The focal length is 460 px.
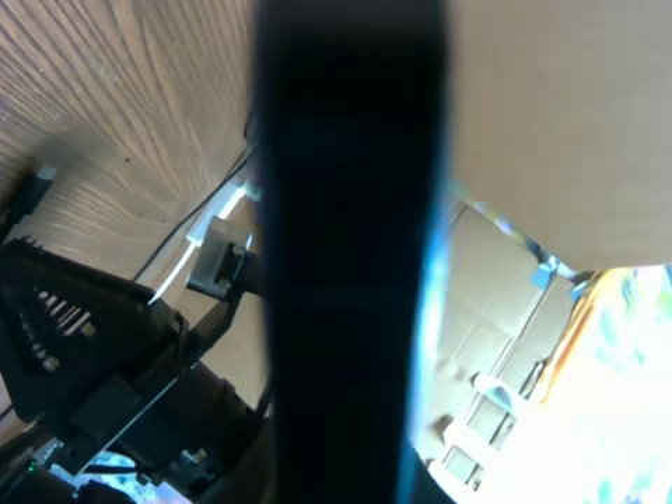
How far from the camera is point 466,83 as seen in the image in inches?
29.74

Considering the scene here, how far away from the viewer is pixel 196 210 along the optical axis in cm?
60.3

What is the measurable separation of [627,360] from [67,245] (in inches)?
53.88

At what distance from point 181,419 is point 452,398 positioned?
1.033 meters

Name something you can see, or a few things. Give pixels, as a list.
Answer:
- phone (350, 252)

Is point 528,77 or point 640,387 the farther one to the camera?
point 640,387

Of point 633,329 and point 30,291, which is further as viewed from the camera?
point 633,329

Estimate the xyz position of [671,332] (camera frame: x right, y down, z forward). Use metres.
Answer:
(0.931, 0.224, 1.247)

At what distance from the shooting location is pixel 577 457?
3.911 feet

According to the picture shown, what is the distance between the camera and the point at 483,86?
0.733 m

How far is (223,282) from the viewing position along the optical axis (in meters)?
0.229

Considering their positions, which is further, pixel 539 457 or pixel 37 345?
pixel 539 457

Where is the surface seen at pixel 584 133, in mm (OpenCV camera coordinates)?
(383, -182, 696)

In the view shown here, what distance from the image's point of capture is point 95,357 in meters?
0.202

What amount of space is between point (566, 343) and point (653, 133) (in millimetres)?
724

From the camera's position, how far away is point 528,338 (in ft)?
3.858

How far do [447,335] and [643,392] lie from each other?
59.4 cm

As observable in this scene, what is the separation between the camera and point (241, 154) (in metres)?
0.634
